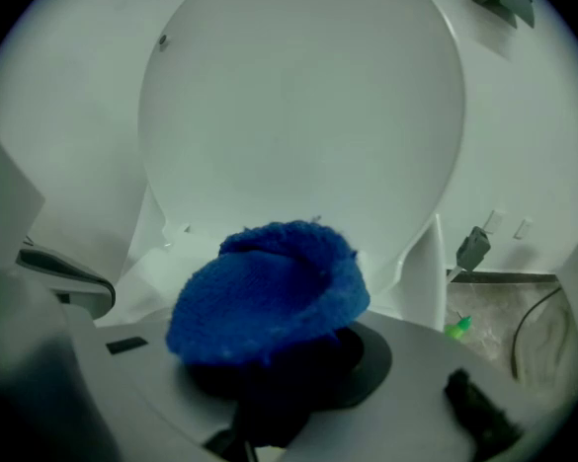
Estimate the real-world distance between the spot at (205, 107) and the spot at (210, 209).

11.9 centimetres.

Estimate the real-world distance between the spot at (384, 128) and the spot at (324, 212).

8.0 centimetres.

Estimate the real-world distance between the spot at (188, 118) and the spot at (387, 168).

20.8 centimetres.

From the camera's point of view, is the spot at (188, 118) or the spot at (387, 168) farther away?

The spot at (188, 118).

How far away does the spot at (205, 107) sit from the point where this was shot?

11.6 centimetres.

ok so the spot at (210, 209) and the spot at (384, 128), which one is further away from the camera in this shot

The spot at (210, 209).

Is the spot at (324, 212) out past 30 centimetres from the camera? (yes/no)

No.

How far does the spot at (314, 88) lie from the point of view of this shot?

8.3 centimetres.

